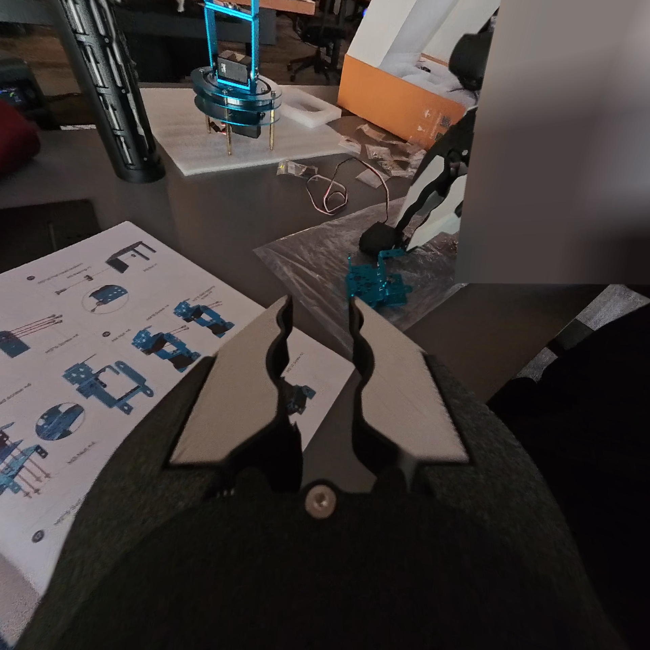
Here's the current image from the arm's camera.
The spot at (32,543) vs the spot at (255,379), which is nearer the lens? The spot at (255,379).
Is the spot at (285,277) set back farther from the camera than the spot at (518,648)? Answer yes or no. Yes.
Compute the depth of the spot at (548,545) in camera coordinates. 0.049 m.
